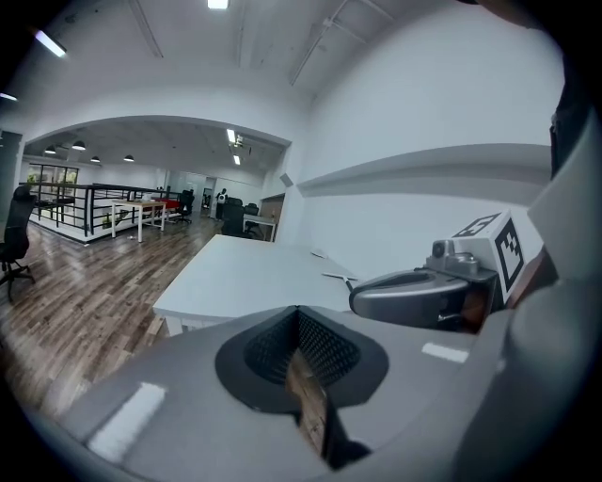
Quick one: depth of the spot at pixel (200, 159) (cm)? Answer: 420.9 cm
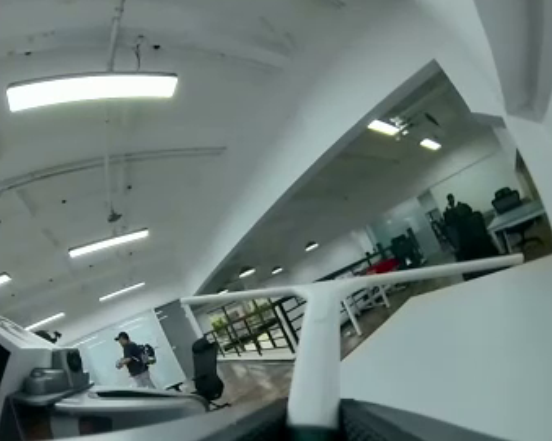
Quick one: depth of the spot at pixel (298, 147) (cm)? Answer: 267.8 cm
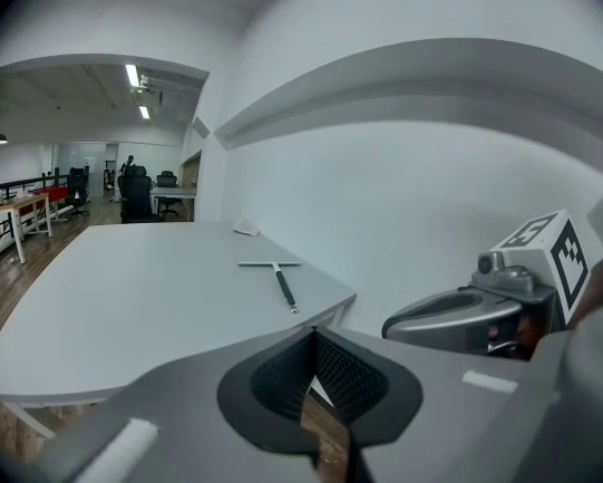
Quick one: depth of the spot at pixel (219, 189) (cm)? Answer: 161.7 cm
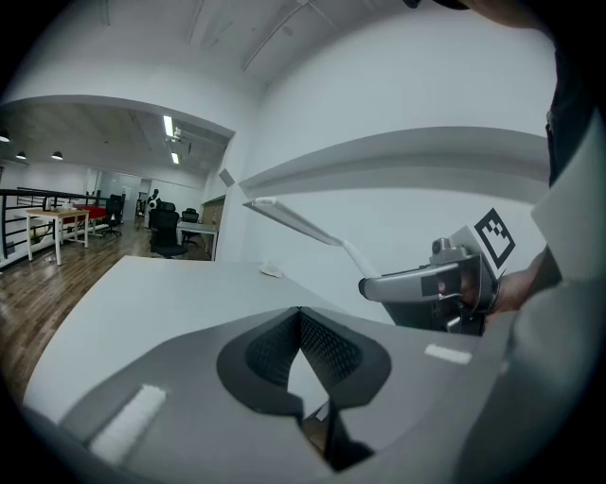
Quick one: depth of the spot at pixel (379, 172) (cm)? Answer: 56.0 cm
